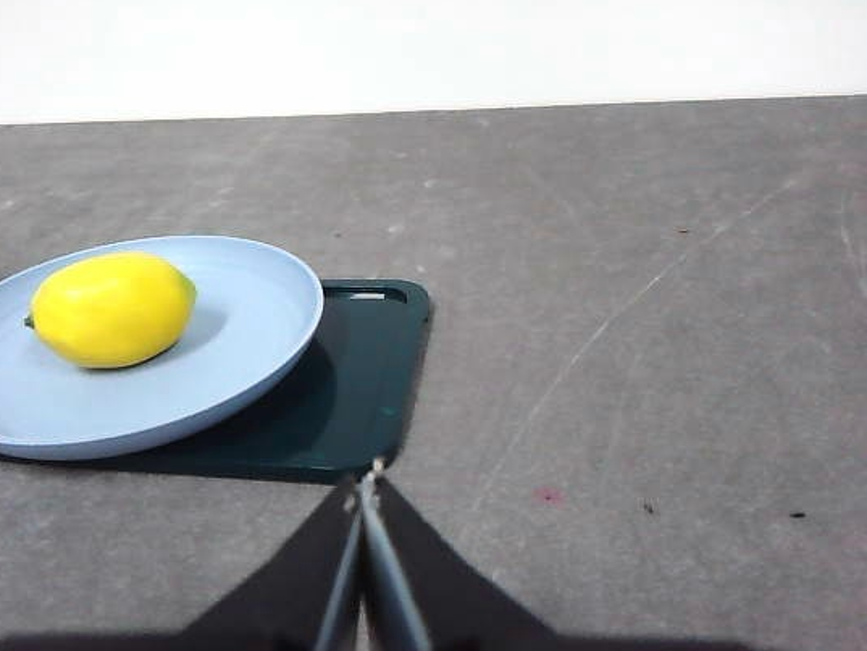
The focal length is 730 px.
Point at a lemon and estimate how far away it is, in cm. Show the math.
Pixel: (108, 310)
Endpoints: (111, 254), (111, 367)
Size in pixels = 367 − 254 = 113 px
Physical size ≈ 5.5 cm
Distance = focal length × physical size / size in pixels = 730 × 5.5 / 113 = 35.5 cm
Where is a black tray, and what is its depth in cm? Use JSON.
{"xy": [335, 415], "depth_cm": 33.2}
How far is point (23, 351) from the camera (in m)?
0.385
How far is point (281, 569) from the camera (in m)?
0.094
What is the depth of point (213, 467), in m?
0.310
